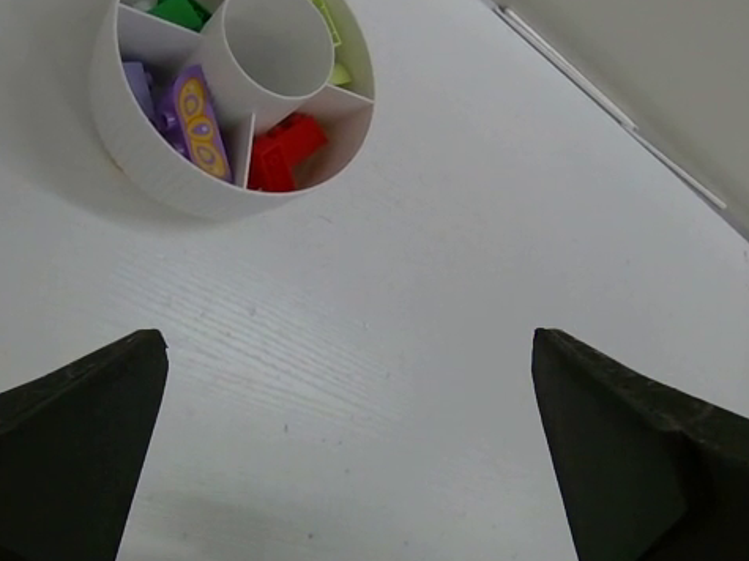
Seen from the wrist camera, should the robot steer its gripper left or right to retreat from the green lego at pixel [177, 7]?
Right
Would pulling the green lego at pixel [177, 7] to the left bring it closer to the centre of the photo?
No
